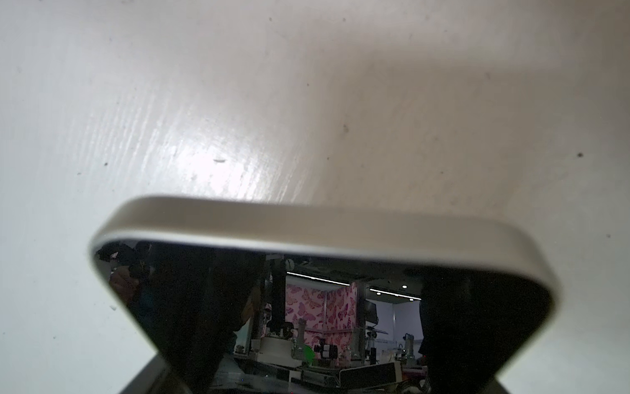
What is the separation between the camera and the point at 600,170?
93 millimetres

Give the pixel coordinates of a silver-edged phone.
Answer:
(322, 230)

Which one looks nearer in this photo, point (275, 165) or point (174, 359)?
point (174, 359)

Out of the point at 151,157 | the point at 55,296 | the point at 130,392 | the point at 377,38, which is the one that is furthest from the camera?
the point at 55,296

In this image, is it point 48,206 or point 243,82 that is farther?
point 48,206

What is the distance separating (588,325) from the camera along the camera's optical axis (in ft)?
0.379

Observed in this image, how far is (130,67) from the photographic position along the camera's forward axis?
9.6 cm

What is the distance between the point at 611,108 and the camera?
8.6 cm

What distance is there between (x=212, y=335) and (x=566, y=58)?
0.122 m

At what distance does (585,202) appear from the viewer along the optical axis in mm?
98

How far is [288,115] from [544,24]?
0.271 ft

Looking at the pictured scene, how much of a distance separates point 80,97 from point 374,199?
115mm

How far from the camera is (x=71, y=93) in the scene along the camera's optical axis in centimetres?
10.2

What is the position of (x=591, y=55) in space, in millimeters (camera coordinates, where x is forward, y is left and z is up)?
(81, -84, 40)

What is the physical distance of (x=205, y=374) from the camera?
0.243ft

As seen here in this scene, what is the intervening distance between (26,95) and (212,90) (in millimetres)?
74

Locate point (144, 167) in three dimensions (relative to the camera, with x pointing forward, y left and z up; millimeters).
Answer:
(110, 67, 11)

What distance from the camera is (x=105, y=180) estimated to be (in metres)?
0.114
